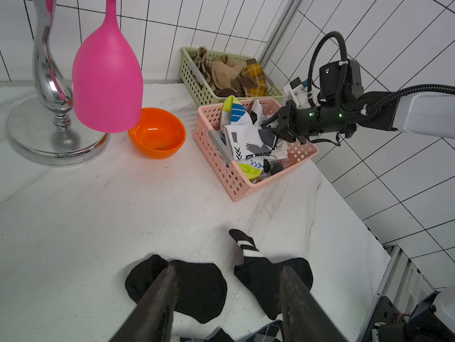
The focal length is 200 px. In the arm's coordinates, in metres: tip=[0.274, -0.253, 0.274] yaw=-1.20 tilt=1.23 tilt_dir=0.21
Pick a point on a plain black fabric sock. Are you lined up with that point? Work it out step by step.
Plain black fabric sock: at (201, 281)
Going straight down, the gripper lands at: (140, 327)
Error right in the image ≈ 0.077 m
Error up in the image ≈ 0.055 m
Image right, in the arm's axes = (cos(yaw), sin(yaw)) = (cos(-1.20), sin(-1.20)) = (0.362, -0.932)
Image up, in the arm's axes = (-sin(yaw), cos(yaw)) = (0.932, 0.362)
Move = error right · image right + error up · image up = 0.077 · (0.362, -0.932) + 0.055 · (0.932, 0.362) = (0.079, -0.052) m
New position = tip + move = (0.274, -0.253) + (0.079, -0.052) = (0.353, -0.305) m
Distance to move = √(0.079² + (-0.052)²) = 0.095 m
Lined up (within 0.02 m)? 0.095 ≥ 0.02, so no
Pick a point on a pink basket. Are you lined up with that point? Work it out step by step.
Pink basket: at (239, 187)
Going straight down, the gripper lands at: (140, 327)
Error right in the image ≈ 0.133 m
Error up in the image ≈ 0.209 m
Image right, in the arm's axes = (cos(yaw), sin(yaw)) = (cos(-1.20), sin(-1.20)) = (0.362, -0.932)
Image up, in the arm's axes = (-sin(yaw), cos(yaw)) = (0.932, 0.362)
Move = error right · image right + error up · image up = 0.133 · (0.362, -0.932) + 0.209 · (0.932, 0.362) = (0.243, -0.048) m
New position = tip + move = (0.274, -0.253) + (0.243, -0.048) = (0.517, -0.301) m
Distance to move = √(0.243² + (-0.048)²) = 0.248 m
Lined up (within 0.02 m)? 0.248 ≥ 0.02, so no
